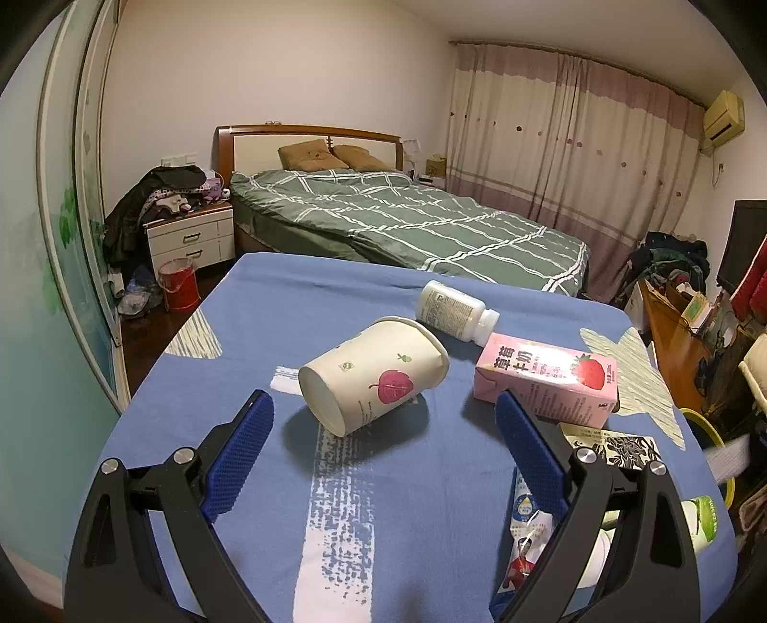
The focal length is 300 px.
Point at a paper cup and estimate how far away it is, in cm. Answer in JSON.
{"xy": [374, 378], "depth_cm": 18.6}
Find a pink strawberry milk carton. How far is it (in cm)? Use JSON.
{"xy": [547, 378], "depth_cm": 19.9}
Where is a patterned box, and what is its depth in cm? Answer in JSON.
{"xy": [618, 440], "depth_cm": 16.6}
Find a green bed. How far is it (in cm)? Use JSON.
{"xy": [408, 224], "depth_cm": 132.2}
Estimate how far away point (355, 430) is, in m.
0.19
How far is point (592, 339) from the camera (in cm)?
33.8
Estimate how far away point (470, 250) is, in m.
1.13
